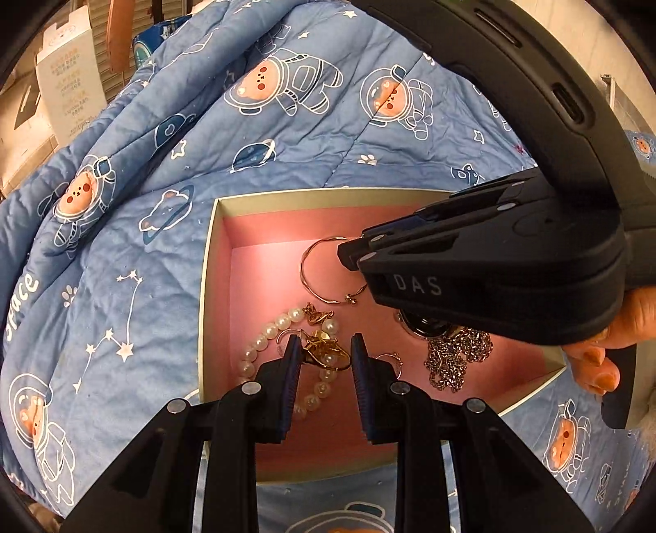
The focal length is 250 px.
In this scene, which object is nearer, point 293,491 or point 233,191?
point 293,491

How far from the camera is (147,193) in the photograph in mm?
192

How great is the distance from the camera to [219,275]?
0.441 feet

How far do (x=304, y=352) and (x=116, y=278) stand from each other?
0.503ft

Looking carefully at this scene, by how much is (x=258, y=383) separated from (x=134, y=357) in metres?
0.10

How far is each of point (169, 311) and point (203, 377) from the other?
0.08 m

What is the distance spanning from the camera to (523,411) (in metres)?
0.12

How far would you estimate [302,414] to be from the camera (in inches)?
4.78

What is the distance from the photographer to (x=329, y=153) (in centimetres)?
24.6

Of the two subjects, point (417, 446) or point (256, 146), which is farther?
point (256, 146)

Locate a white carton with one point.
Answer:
(74,90)

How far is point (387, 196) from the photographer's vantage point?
0.531 ft

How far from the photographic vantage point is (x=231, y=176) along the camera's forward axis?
0.22 metres

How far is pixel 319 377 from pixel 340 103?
0.853ft

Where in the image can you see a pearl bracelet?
(263, 345)

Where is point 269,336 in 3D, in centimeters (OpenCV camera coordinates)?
(-3.4, 3.5, 14.1)

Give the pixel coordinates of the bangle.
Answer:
(316, 287)

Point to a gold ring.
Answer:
(324, 349)

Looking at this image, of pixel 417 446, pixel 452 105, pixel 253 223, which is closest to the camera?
pixel 417 446

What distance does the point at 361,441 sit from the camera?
11.7 cm

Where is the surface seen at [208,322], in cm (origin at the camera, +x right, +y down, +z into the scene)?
(-5.4, 2.1, 10.5)

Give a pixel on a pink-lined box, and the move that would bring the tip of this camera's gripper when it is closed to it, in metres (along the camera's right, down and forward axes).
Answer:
(213,263), offset (-0.060, -0.042, -0.007)
